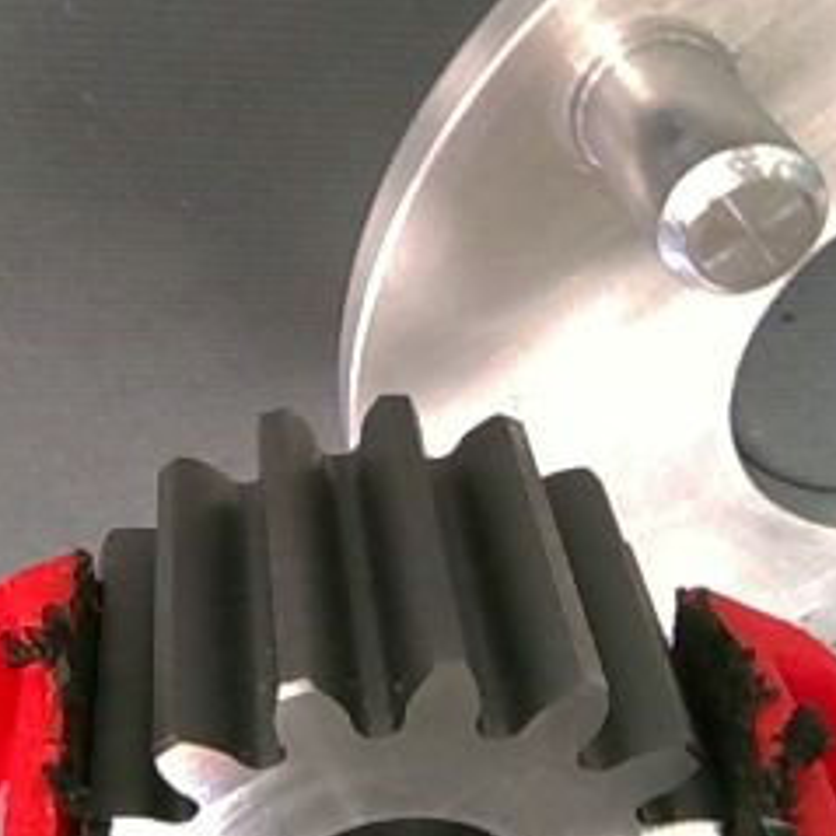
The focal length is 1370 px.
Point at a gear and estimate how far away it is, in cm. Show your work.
Position in the image: (397, 785)
Edges: (96, 727), (690, 727)
Size in pixels = 690 - 96 = 594 px
Actual size: about 3.6 cm
Distance = focal length * actual size / size in pixels = 1370 * 3.6 / 594 = 8.3 cm
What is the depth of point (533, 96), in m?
0.126
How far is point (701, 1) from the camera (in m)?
0.123
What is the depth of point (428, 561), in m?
0.081
